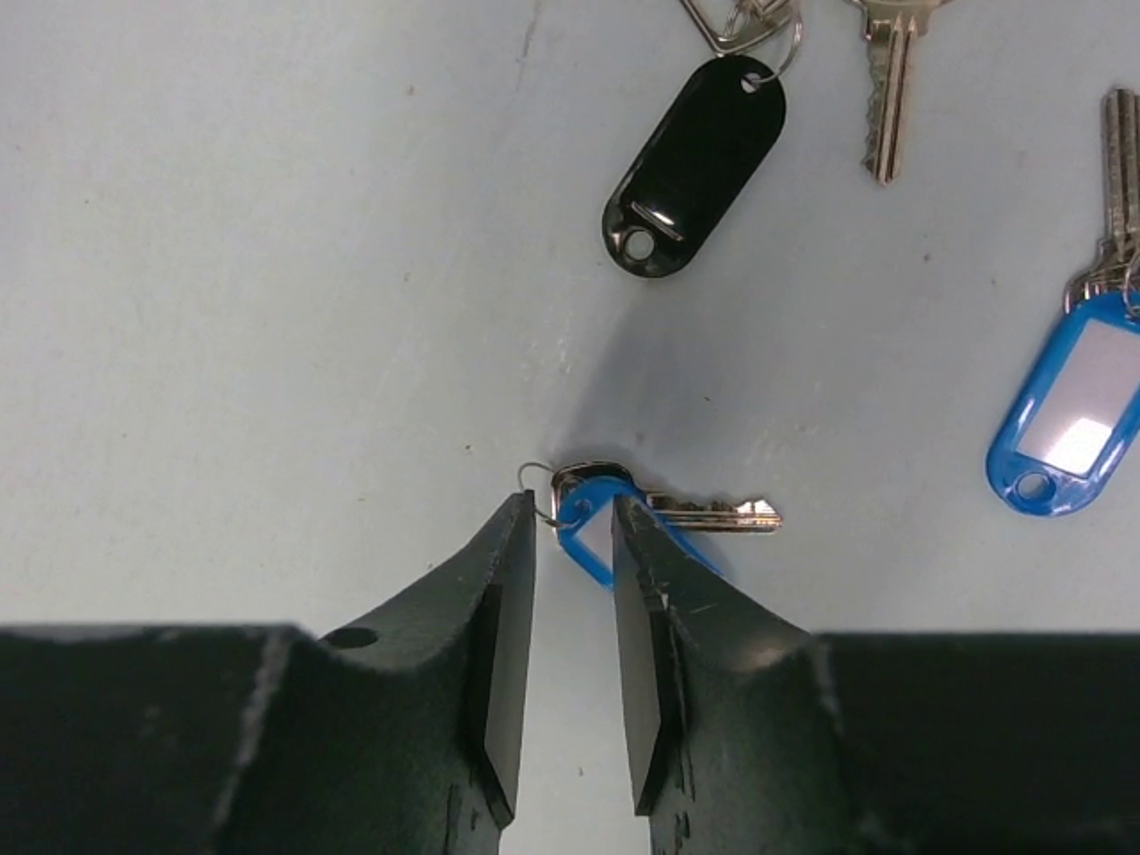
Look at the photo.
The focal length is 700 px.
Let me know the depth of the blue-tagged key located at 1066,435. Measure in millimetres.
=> 143 mm
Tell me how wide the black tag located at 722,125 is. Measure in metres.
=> 0.021 m
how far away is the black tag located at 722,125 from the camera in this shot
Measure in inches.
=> 5.6 in
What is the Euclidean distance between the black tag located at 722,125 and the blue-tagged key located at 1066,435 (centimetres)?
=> 9.6 cm
